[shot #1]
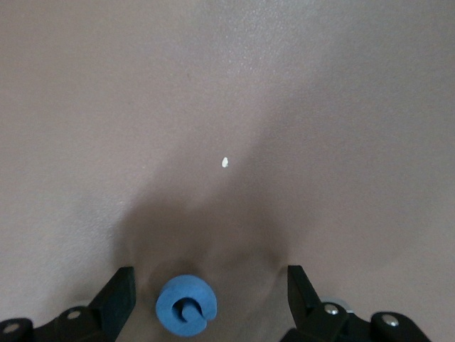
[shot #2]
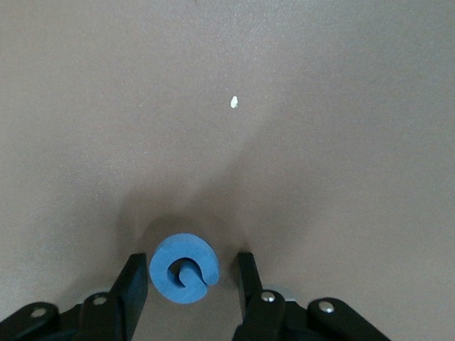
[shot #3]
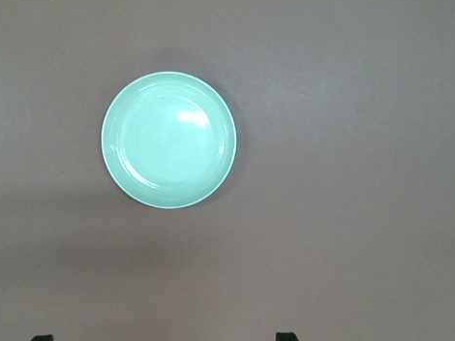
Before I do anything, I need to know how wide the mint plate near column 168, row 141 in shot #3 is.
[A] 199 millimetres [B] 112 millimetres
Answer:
A
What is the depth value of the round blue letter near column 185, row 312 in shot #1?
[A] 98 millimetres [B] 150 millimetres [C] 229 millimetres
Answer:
B
